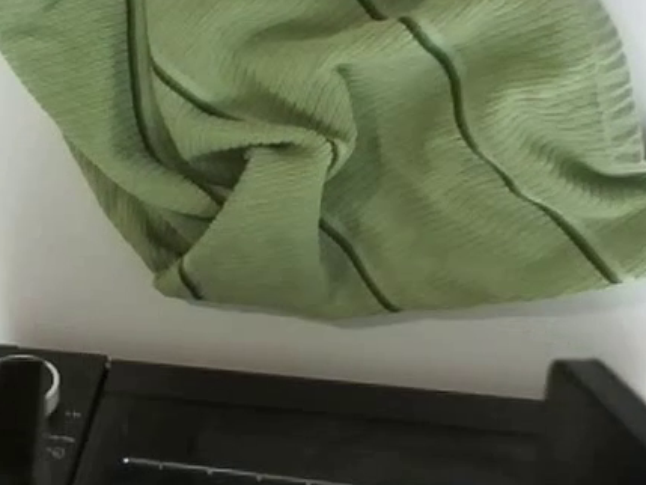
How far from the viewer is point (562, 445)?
16.8 centimetres

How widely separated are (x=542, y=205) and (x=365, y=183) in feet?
0.26

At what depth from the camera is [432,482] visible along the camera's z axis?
547 millimetres

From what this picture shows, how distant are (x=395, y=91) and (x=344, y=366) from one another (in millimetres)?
167

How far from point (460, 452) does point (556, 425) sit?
0.40 metres

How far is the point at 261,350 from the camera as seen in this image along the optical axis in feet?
2.00

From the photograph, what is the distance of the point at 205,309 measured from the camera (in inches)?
23.54

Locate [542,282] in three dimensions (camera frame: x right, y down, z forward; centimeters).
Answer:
(9.9, 1.9, 54.7)

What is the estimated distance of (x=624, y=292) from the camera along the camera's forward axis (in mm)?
579

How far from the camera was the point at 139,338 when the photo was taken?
23.94 inches

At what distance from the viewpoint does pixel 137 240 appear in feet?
1.85

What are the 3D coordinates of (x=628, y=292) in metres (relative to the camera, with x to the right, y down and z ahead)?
(0.144, 0.025, 0.579)

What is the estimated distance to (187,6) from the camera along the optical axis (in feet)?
1.61

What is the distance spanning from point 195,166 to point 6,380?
1.259 ft

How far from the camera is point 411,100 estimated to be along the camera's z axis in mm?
516

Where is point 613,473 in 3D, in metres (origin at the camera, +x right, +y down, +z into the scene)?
(0.037, 0.030, 0.153)
